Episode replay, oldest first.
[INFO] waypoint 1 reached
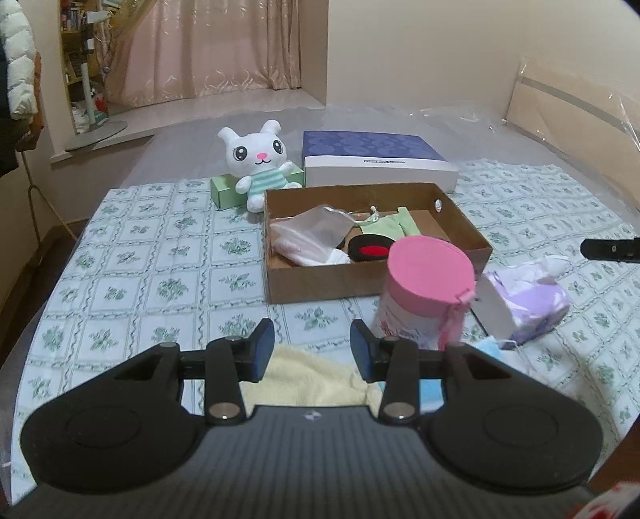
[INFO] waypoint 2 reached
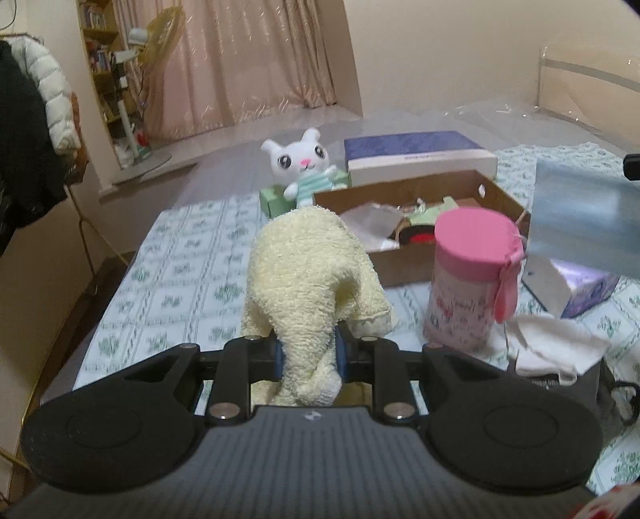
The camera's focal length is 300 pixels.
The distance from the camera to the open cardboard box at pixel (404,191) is 0.55 m.
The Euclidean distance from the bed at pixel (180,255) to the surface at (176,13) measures 1.50 m.
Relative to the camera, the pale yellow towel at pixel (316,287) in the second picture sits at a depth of 0.12 m.
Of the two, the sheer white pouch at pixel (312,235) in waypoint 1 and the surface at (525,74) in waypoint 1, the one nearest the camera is the sheer white pouch at pixel (312,235) in waypoint 1.
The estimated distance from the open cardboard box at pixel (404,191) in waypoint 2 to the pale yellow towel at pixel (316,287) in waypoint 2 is 0.48 m.
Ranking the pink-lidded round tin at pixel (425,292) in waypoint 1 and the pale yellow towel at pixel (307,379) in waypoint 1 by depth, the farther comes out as the pale yellow towel.
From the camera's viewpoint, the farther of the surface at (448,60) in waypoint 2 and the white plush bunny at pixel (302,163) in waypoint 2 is the surface at (448,60) in waypoint 2.
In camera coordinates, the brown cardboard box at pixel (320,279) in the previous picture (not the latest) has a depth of 0.38 m.
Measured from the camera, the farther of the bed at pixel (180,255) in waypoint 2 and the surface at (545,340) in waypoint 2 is the bed at pixel (180,255) in waypoint 2.
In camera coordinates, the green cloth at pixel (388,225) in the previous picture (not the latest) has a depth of 0.53 m.
